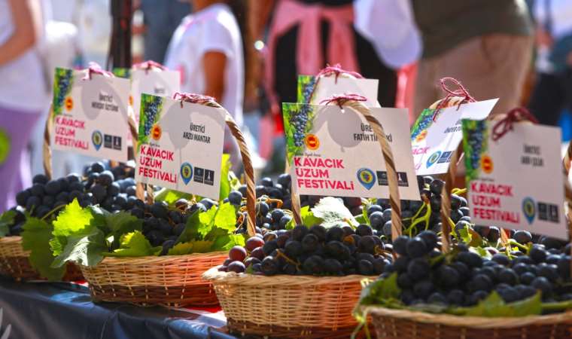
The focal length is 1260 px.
the basket rim @ (x=278, y=279) distance to camera - 147 centimeters.
distance camera to the wicker basket @ (x=300, y=291) - 147 centimeters.
depth at the bunch of dark grape @ (x=311, y=251) - 149 centimeters.
the string bow knot @ (x=510, y=121) z-depth - 141 centimeters.
the basket rim @ (x=278, y=279) to the white sign card @ (x=347, y=151) dist - 22 centimeters.
farthest of the surface at (x=57, y=135) and the white sign card @ (x=347, y=151) - The surface at (x=57, y=135).
